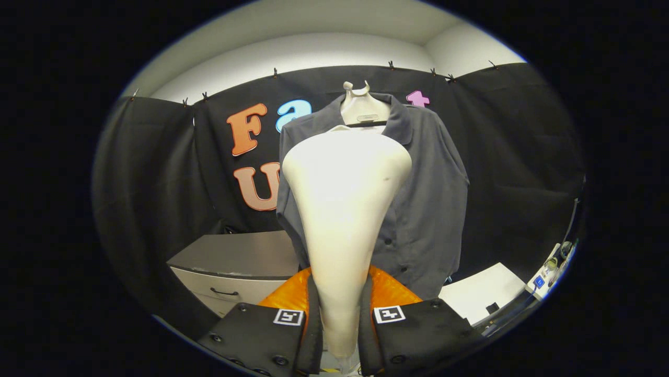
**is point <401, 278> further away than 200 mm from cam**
Yep

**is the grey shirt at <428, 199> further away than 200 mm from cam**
Yep

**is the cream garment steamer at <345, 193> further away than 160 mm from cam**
Nope

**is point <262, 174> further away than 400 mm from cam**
Yep

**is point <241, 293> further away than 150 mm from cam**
Yep

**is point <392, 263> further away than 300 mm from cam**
Yep

